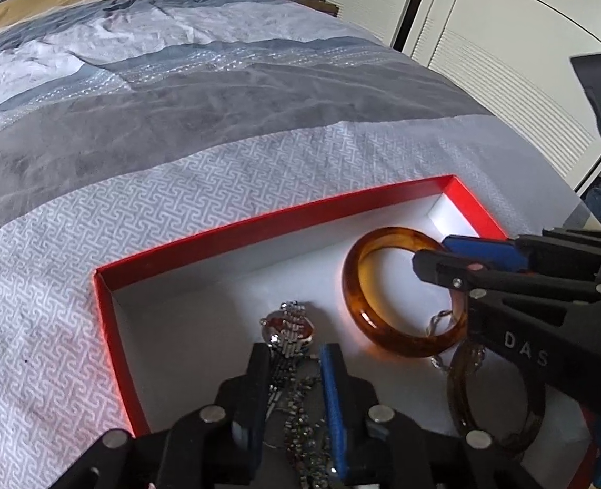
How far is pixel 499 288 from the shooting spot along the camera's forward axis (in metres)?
0.110

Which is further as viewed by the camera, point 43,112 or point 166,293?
point 43,112

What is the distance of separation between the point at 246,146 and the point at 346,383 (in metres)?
0.167

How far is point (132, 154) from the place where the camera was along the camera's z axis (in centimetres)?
18.8

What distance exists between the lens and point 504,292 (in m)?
0.102

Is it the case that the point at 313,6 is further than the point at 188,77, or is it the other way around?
the point at 313,6

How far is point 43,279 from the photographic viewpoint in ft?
0.410

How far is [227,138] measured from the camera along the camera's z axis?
0.211m

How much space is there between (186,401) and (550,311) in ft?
0.453

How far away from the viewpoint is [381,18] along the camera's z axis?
1154 millimetres

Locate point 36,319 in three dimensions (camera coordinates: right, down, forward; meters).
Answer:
(-0.127, 0.033, 0.113)

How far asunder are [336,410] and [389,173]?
0.612 ft

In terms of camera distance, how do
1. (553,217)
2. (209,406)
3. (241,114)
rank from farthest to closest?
(553,217) > (241,114) > (209,406)

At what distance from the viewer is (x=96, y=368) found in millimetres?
109

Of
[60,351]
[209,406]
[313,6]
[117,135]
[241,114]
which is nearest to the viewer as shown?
[209,406]

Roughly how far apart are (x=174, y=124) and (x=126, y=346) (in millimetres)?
166

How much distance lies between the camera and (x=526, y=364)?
0.078 m

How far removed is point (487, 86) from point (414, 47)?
36.9 centimetres

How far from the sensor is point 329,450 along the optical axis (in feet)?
0.341

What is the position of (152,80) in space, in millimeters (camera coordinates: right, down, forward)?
(-143, -163, 265)

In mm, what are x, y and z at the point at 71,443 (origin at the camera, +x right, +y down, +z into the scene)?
(-92, 78, 87)

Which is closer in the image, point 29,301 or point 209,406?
point 209,406

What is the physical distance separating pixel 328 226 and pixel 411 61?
0.485 meters
